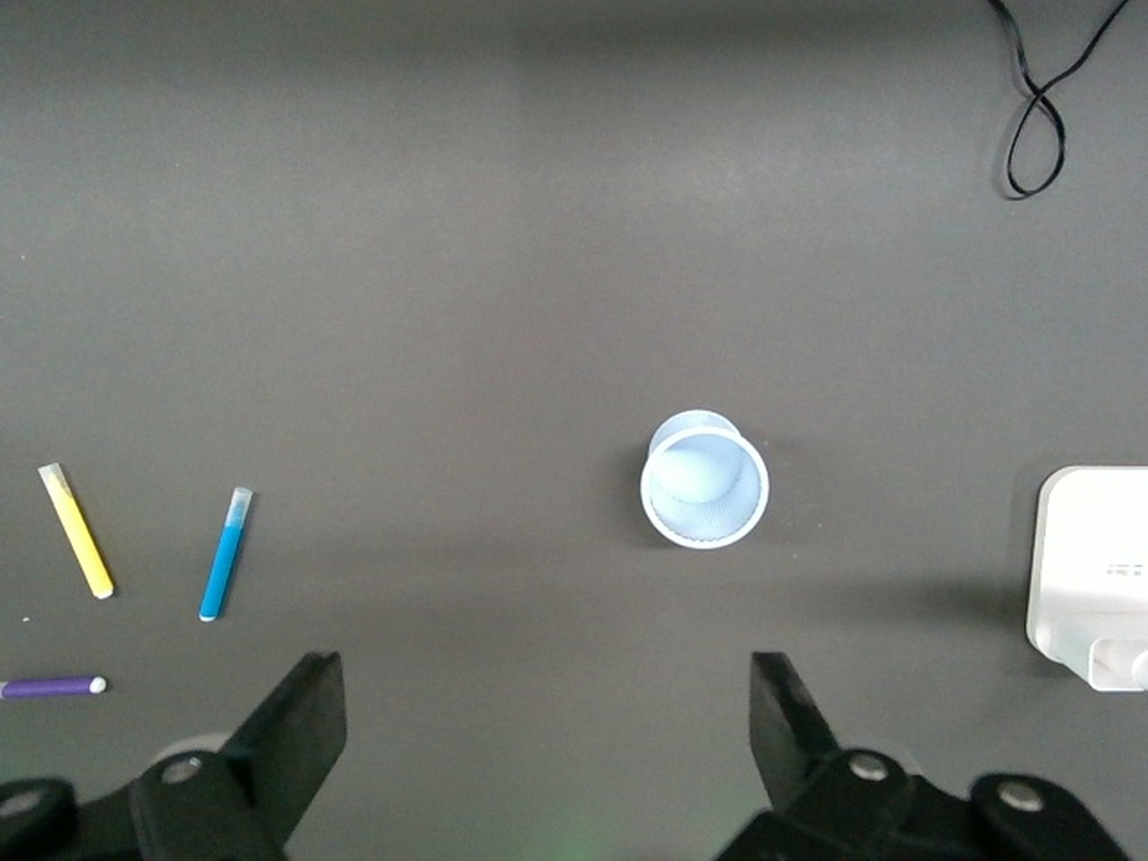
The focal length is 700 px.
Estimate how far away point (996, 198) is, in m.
0.54
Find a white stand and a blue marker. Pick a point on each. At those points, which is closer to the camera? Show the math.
White stand: at (1095, 574), depth: about 55.8 cm
Blue marker: at (223, 553), depth: about 62.5 cm
Compare the depths: 55.8 < 62.5
Closer to the camera: white stand
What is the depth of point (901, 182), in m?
0.54
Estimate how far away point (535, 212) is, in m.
0.56
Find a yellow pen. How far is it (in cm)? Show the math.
Position in the image: (74, 530)
Opposite edges: (46, 465), (106, 595)
Size in pixels = sqrt((106 - 46)^2 + (595 - 465)^2) = 143 px
Actual size: about 13.2 cm
Depth = focal length * actual size / size in pixels = 700 * 13.2 / 143 = 64.6 cm
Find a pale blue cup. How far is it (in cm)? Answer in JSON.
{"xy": [705, 483], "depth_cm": 55.7}
